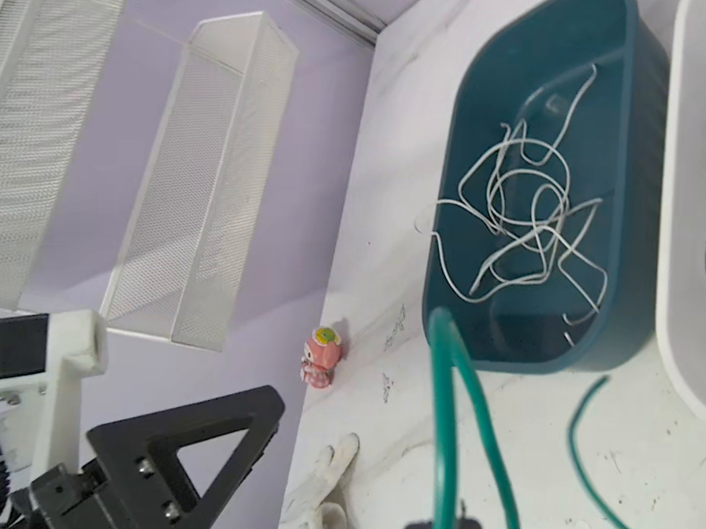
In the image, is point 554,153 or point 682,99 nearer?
point 682,99

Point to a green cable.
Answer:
(436,426)

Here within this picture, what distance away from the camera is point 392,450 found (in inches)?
19.06

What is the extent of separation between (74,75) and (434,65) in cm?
35.5

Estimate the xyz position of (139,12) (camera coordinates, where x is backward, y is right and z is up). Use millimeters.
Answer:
(-657, -241, 276)

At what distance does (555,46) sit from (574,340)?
209mm

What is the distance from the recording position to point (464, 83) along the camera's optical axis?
41.7 centimetres

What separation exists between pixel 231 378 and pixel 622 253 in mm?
529

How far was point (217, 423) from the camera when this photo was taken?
260 millimetres

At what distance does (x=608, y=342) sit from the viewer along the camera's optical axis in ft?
0.861

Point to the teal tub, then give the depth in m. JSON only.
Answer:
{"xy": [644, 197], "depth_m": 0.272}

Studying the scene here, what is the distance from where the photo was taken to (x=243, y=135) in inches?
21.44

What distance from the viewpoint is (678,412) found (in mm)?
268

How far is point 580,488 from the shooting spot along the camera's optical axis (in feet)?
1.014

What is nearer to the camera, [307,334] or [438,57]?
[438,57]

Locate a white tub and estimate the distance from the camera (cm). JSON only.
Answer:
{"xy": [671, 245], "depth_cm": 22.7}

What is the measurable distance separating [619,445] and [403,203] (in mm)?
345

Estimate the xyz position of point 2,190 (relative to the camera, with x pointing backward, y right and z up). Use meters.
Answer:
(-0.466, -0.269, 0.056)

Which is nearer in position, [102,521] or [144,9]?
[102,521]

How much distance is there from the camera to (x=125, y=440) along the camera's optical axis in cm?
24.5
